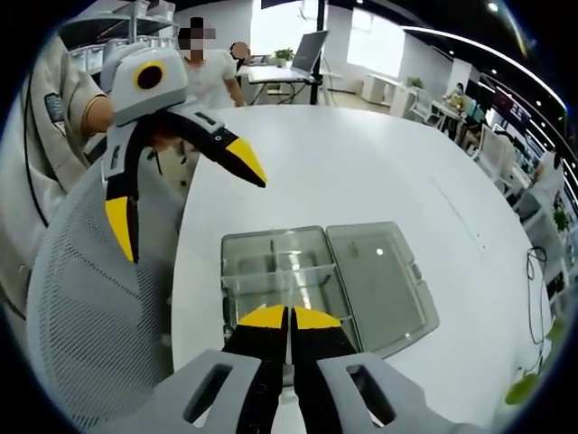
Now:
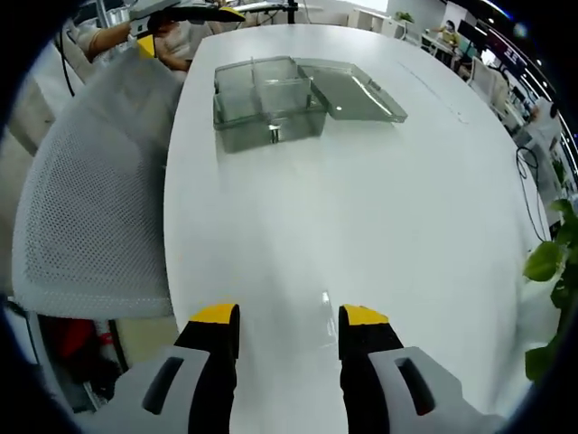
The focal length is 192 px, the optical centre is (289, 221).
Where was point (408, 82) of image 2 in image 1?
[442, 218]
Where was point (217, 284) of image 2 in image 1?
out of view
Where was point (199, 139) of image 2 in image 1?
[208, 343]
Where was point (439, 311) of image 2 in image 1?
out of view
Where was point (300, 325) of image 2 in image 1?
out of view
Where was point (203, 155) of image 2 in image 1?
hidden
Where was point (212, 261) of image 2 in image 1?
out of view
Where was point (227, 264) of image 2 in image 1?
out of view
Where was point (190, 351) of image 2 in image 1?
on the gripper
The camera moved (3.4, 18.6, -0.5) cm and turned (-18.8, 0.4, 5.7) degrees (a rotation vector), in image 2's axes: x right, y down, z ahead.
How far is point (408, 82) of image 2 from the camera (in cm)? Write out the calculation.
Match in image 1: (442, 218)
Lens distortion: too large to triangulate
Depth by eye: about 29.0 cm
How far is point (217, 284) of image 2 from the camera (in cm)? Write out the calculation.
Match in image 1: out of view, so can't triangulate
Depth by eye: about 14.9 cm
